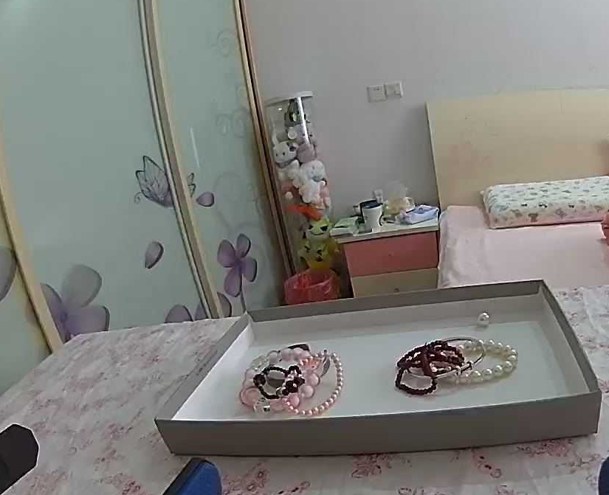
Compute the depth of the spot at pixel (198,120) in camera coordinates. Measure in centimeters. ~191cm
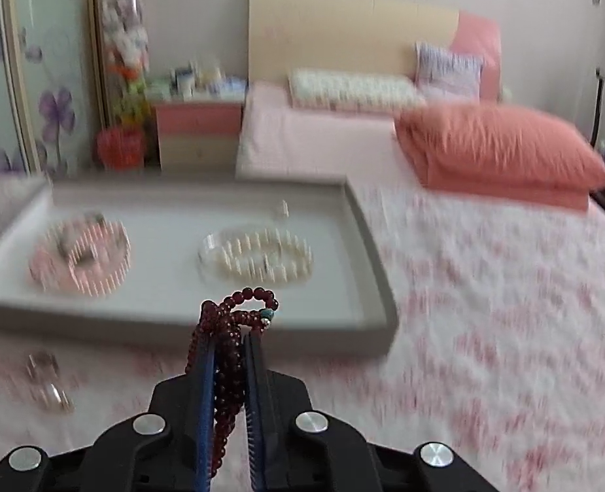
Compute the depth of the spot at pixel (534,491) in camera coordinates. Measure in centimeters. ~18cm
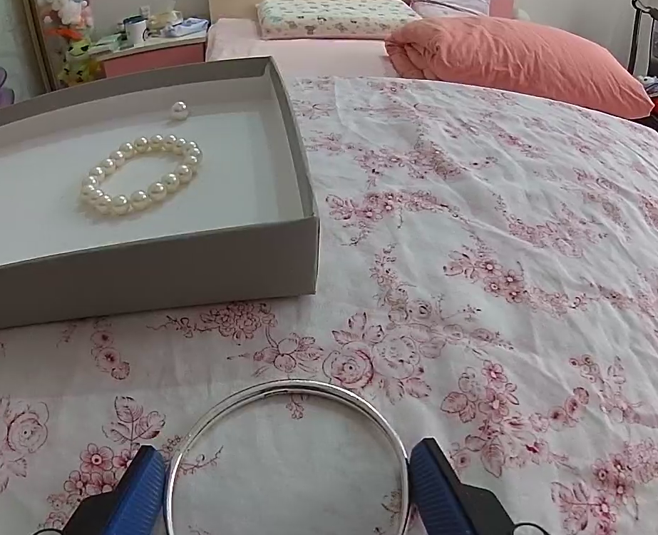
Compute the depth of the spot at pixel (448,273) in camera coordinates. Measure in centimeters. ~18cm
